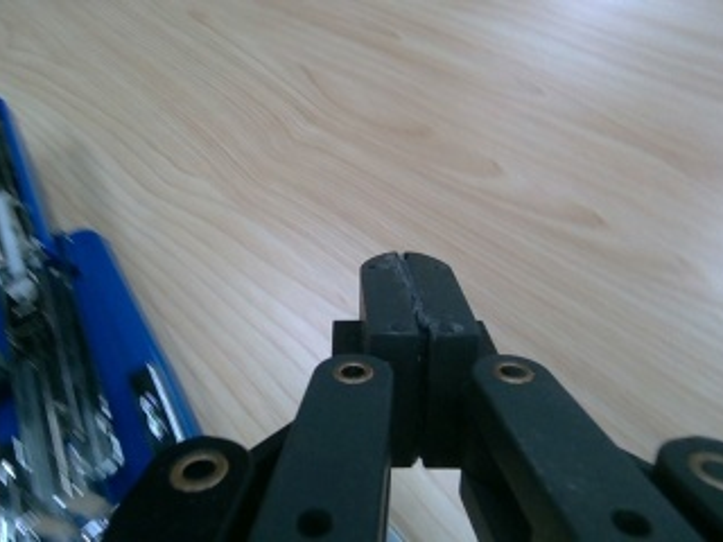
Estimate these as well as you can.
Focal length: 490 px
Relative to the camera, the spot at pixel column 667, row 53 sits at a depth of 10 inches.
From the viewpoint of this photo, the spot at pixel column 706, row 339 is 6 inches away.
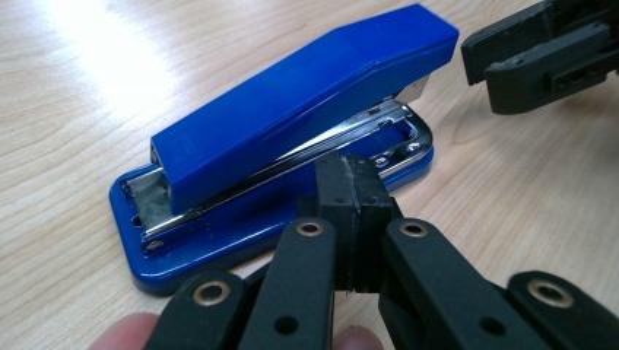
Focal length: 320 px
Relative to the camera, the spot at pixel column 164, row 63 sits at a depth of 7 inches.
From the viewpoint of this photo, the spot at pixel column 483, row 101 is 7 inches away.
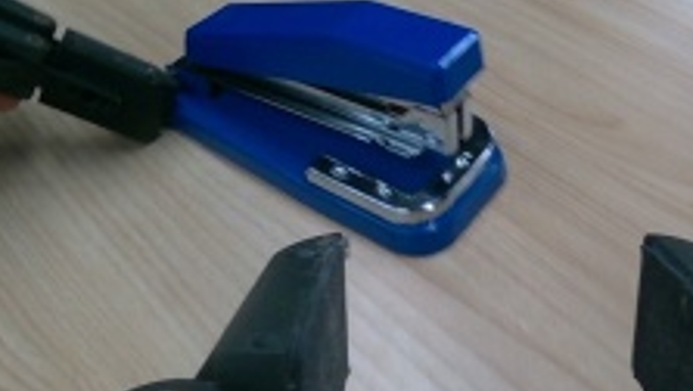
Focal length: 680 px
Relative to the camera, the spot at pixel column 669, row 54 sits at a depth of 11 inches.
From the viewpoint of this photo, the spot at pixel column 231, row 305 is 8 inches away.
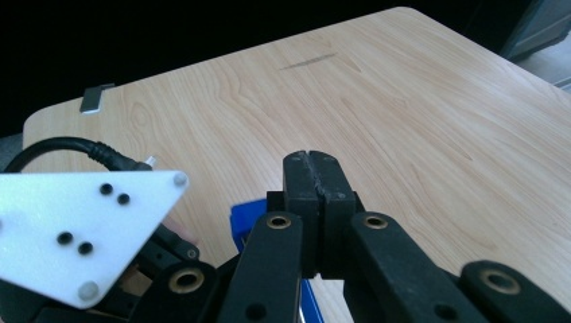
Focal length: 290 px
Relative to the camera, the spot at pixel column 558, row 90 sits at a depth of 14 inches.
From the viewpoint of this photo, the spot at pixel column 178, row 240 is 7 inches away.
